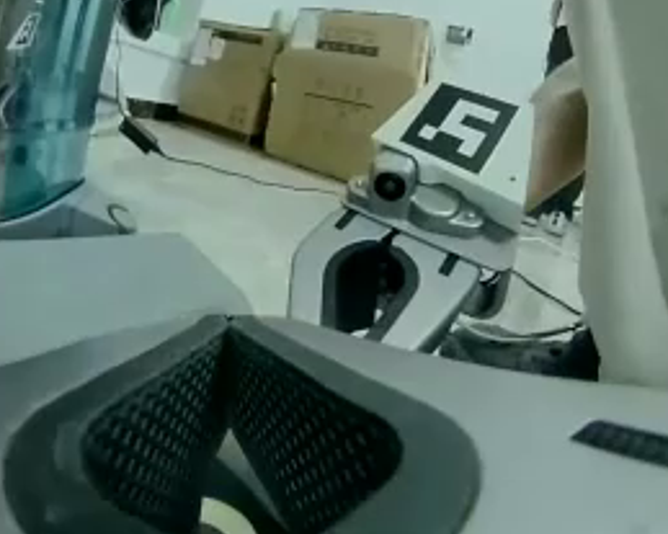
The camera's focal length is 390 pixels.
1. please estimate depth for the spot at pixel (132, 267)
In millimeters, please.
281 millimeters
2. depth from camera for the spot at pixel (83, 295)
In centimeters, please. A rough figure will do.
23 centimeters
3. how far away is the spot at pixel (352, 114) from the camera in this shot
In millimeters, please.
1390 millimeters
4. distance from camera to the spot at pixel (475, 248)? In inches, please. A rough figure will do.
8 inches
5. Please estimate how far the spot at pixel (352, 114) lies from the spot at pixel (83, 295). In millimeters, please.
1320 millimeters
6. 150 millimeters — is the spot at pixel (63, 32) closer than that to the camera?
No
